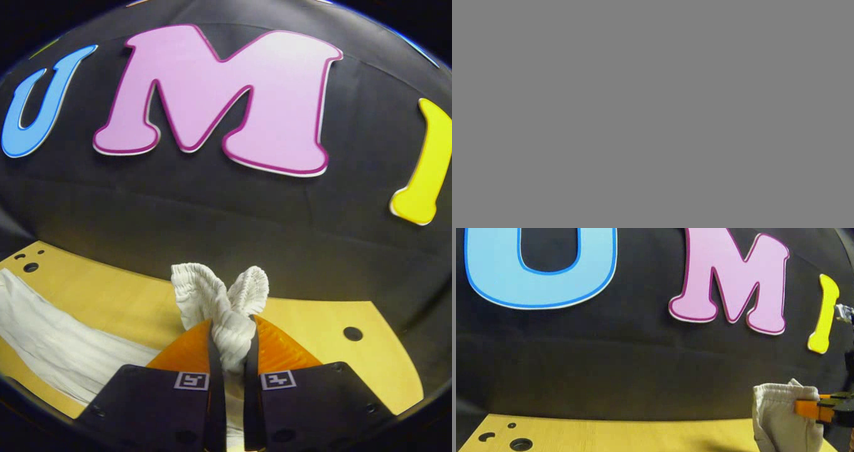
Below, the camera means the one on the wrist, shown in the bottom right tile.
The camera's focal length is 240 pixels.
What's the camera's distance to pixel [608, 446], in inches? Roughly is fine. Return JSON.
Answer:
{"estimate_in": 19}
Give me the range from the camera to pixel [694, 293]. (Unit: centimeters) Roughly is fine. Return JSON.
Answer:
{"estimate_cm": 48}
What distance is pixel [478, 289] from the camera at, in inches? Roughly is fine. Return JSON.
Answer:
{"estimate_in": 13}
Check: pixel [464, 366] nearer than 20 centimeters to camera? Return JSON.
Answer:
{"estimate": false}
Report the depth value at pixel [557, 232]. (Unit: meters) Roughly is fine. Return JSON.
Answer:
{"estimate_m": 0.36}
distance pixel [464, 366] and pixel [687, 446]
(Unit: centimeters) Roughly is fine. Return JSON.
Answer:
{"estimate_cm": 59}
